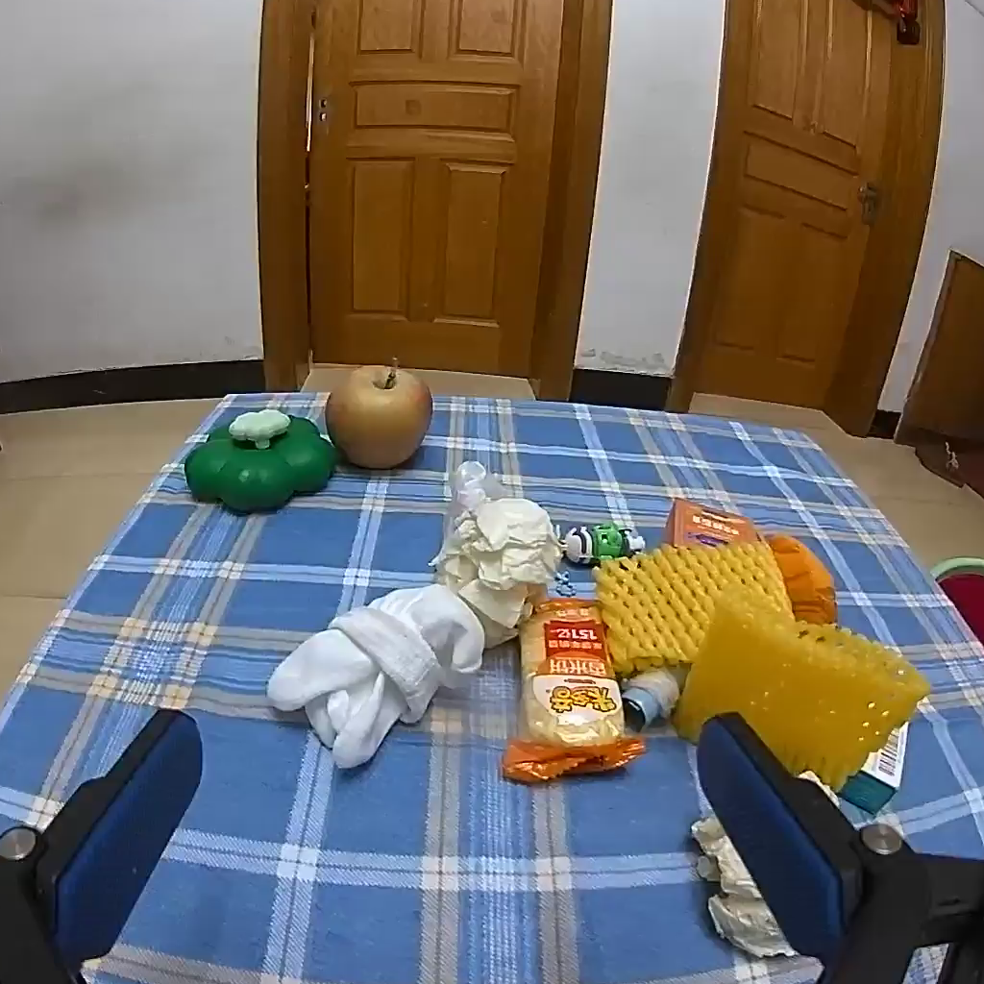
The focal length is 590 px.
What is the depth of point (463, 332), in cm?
196.0
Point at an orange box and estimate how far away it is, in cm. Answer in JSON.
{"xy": [693, 523], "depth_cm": 27.4}
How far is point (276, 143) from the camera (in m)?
1.338
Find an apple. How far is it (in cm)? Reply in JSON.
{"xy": [378, 410], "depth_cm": 35.5}
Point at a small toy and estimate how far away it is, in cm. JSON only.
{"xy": [266, 458], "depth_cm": 34.0}
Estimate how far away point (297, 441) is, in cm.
35.9
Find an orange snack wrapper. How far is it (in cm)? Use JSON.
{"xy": [570, 697], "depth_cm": 21.4}
